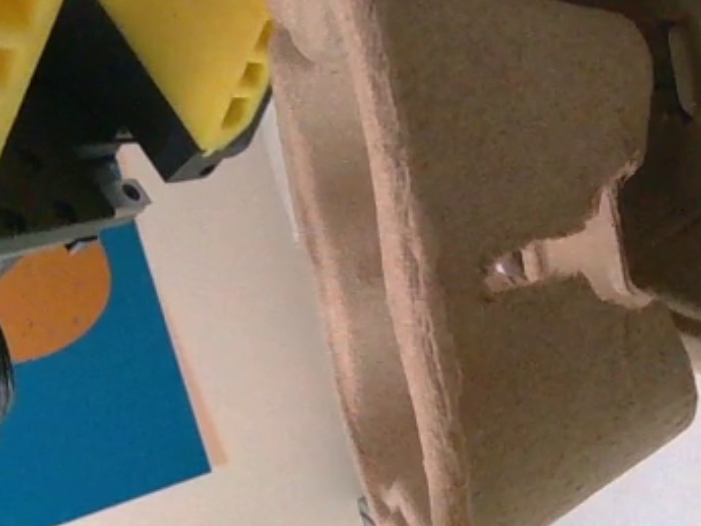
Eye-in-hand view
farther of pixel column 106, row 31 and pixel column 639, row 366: Pixel column 106, row 31.
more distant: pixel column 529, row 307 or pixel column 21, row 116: Pixel column 21, row 116.
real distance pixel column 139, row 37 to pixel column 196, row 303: 51.0 cm.
